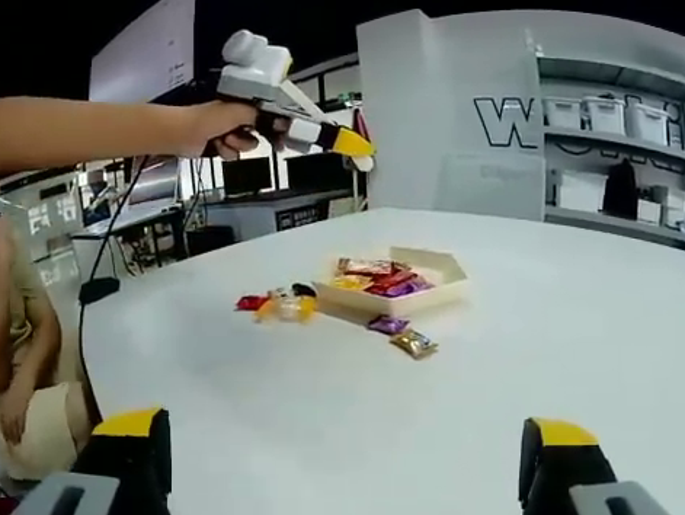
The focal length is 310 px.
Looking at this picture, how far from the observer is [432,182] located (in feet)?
8.616

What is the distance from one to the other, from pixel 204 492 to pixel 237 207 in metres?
2.503

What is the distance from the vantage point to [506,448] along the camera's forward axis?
15.0cm

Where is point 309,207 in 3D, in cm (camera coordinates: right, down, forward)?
(-27.9, -42.3, 255.4)

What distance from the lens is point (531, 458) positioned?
0.072m

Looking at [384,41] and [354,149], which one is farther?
[384,41]

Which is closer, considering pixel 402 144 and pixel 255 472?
pixel 255 472

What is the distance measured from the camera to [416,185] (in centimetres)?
269.6

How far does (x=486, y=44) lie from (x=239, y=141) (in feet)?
9.311

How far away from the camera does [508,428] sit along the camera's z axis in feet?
0.547

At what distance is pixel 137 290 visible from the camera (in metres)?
0.498

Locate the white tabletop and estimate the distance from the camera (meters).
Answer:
(470,410), 0.192 meters

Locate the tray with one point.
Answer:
[394,297]

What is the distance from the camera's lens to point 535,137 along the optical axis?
2.089 m

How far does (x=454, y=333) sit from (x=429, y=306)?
0.069 m

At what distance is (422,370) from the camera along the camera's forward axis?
0.247 meters

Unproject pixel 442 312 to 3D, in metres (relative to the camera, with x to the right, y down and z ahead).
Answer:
(0.121, 0.065, 0.354)

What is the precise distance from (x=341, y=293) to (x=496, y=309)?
0.196 metres

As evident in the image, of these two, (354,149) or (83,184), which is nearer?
(354,149)
